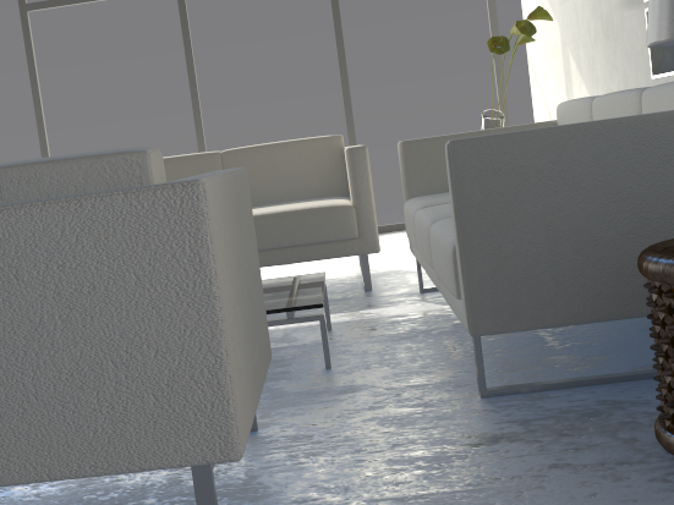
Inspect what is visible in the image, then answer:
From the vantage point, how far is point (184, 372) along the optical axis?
5.39 feet

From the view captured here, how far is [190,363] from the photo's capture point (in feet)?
5.39

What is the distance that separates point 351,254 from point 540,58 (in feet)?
5.74

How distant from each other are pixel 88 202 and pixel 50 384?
0.95 feet

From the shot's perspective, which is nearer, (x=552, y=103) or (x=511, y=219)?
(x=511, y=219)

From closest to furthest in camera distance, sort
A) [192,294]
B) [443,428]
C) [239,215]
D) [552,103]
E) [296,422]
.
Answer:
[192,294] → [239,215] → [443,428] → [296,422] → [552,103]

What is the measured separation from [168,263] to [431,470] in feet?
2.29

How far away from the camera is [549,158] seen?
2403 millimetres

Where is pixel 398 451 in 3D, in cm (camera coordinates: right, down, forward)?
(12, 39, 216)

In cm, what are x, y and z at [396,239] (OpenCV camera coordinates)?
(35, -8, 653)

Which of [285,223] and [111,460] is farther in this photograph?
[285,223]

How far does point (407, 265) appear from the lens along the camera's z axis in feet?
16.9

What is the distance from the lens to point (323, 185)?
5010 mm

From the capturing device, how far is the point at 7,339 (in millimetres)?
1639

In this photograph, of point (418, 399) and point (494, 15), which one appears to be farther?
point (494, 15)

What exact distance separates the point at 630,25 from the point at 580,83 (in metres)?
0.86

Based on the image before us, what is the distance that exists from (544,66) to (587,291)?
321 centimetres

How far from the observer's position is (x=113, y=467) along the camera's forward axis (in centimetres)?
166

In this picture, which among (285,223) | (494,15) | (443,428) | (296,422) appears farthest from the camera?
(494,15)

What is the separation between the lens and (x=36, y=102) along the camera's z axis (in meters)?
6.89

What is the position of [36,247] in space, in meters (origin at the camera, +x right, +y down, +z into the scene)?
(-0.46, -0.01, 1.62)

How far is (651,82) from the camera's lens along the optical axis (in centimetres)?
373

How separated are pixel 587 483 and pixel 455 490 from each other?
219mm
